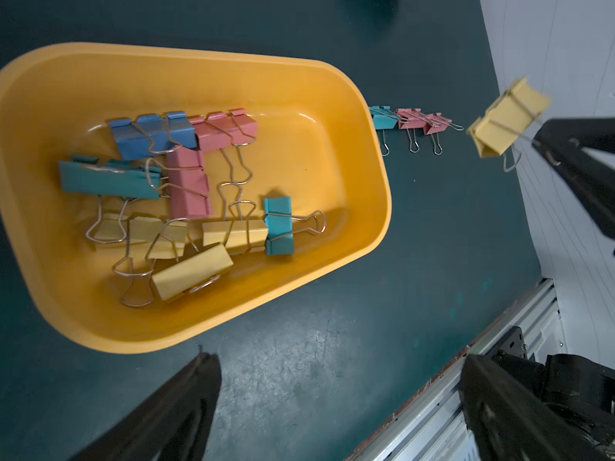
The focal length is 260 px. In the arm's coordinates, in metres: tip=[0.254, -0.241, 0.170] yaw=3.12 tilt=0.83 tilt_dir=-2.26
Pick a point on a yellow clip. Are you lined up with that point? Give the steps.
Yellow clip: pixel (518, 108)
Spot straight below the gripper: (240, 310)
Error right in the image ≈ 0.135 m
Error up in the image ≈ 0.135 m
Image right, in the arm's axes = (cos(yaw), sin(yaw)) = (cos(3.12), sin(3.12)) = (-1.000, 0.022)
Image up, in the arm's axes = (-sin(yaw), cos(yaw)) = (-0.022, -1.000)
Move = error right * image right + error up * image up = 0.135 * (-1.000, 0.022) + 0.135 * (-0.022, -1.000) = (-0.138, -0.132) m
Target = tip + move = (0.254, -0.241) + (-0.138, -0.132) = (0.116, -0.373) m
Length of the move = sqrt((-0.138)^2 + (-0.132)^2) = 0.191 m
Lined up (within 0.02 m)? 0.191 >= 0.02, so no
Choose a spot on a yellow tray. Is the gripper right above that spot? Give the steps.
Yellow tray: pixel (52, 98)
Spot straight below the gripper: (240, 310)
Error right in the image ≈ -0.117 m
Error up in the image ≈ 0.123 m
Image right, in the arm's axes = (cos(yaw), sin(yaw)) = (cos(3.12), sin(3.12)) = (-1.000, 0.022)
Image up, in the arm's axes = (-sin(yaw), cos(yaw)) = (-0.022, -1.000)
Move = error right * image right + error up * image up = -0.117 * (-1.000, 0.022) + 0.123 * (-0.022, -1.000) = (0.114, -0.126) m
Target = tip + move = (0.254, -0.241) + (0.114, -0.126) = (0.368, -0.367) m
Length of the move = sqrt(0.114^2 + (-0.126)^2) = 0.170 m
Lined up (within 0.02 m)? 0.170 >= 0.02, so no
